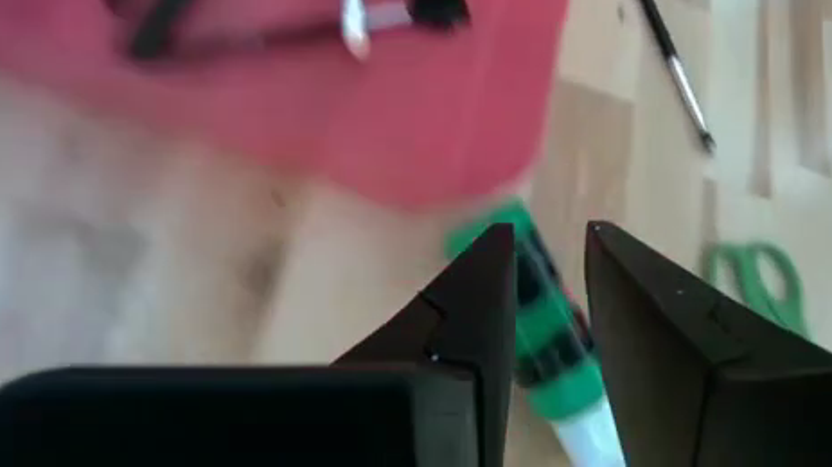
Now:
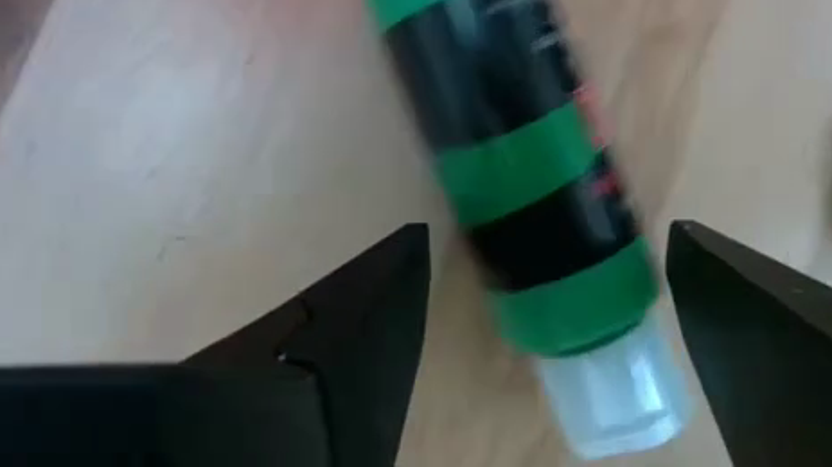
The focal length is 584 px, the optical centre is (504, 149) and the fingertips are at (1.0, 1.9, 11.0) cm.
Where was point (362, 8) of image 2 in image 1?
[442, 244]
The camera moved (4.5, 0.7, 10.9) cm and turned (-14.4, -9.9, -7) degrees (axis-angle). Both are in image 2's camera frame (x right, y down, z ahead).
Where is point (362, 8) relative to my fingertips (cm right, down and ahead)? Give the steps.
Match in image 1: (442, 244)
Lens distortion: small
With the camera's turn undone = (442, 244) rotated by (14.4, 9.9, 7) degrees = (542, 94)
Parallax in x = 542 - 362 = 180 px
Pixels from centre = 542 - 504 = 38 px
Depth = (focal length × move right - pixels from centre × move ahead) / parallax = (584 × 4.5 - 38 × 10.9) / 180 = (2628 - 414.2) / 180 = 2213.8 / 180 = 12.3 cm
Right of the camera = (x - centre x) × depth / focal length = (362 - 504) × 12.3 / 584 = -3.0 cm
Down from the camera = (y - centre y) × depth / focal length = (8 - 149) × 12.3 / 584 = -3.0 cm
Offset = (right, down, depth) - fingertips = (-3.0, -3.0, 12.3) - (1.0, 1.9, 11.0) = (-4.0, -4.9, 1.3) cm
Would the fingertips close on that exact spot? no
